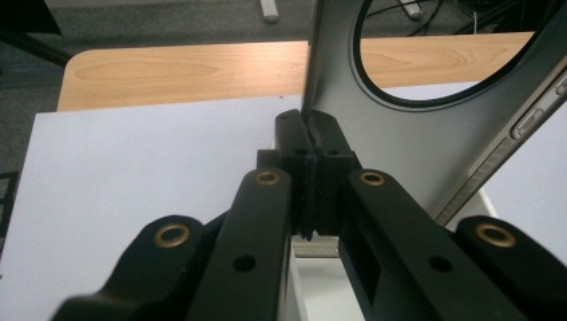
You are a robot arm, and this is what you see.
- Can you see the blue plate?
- No
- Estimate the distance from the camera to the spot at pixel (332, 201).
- 8.7 cm
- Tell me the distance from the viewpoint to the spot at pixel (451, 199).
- 16.6 cm
